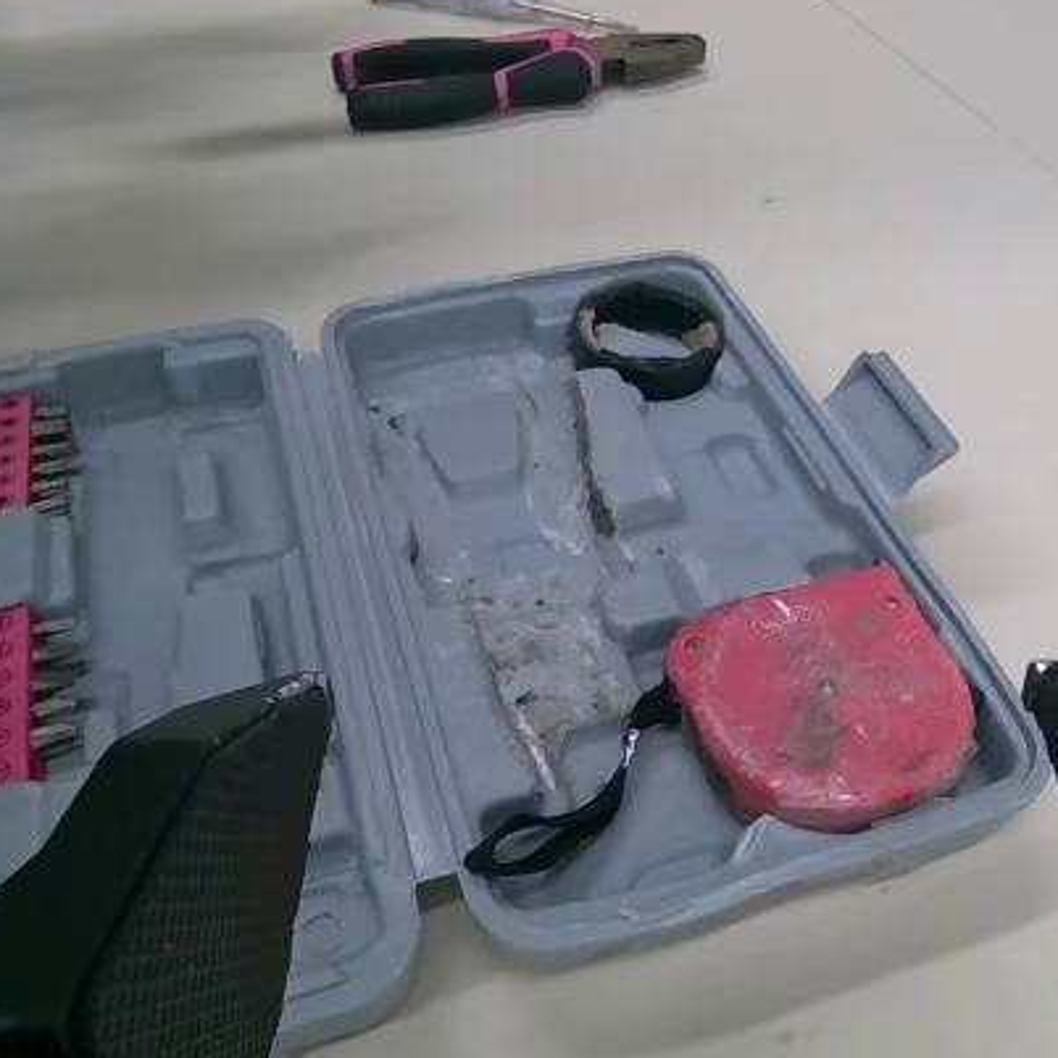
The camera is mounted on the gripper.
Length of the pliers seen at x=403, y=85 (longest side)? It's 156mm long.
